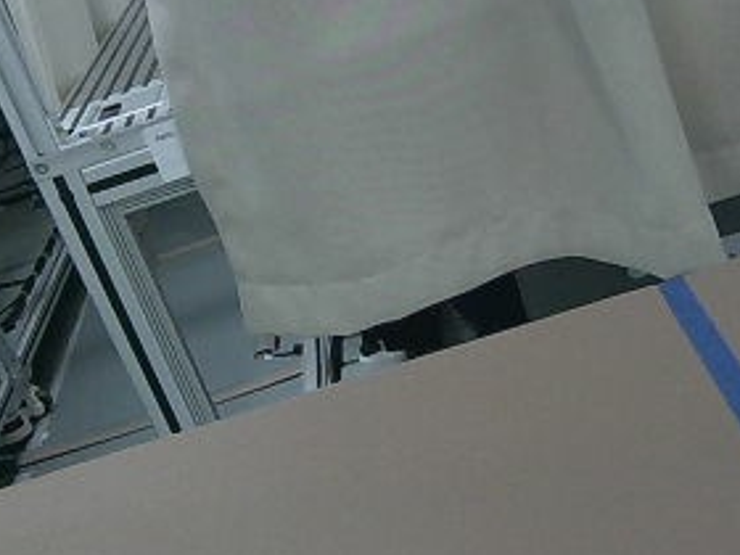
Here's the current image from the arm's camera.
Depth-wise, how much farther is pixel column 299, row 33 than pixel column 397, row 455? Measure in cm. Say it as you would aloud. Fifty-seven centimetres
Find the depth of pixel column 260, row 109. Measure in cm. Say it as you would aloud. One hundred centimetres
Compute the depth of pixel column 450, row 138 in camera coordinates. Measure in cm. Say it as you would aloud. One hundred two centimetres
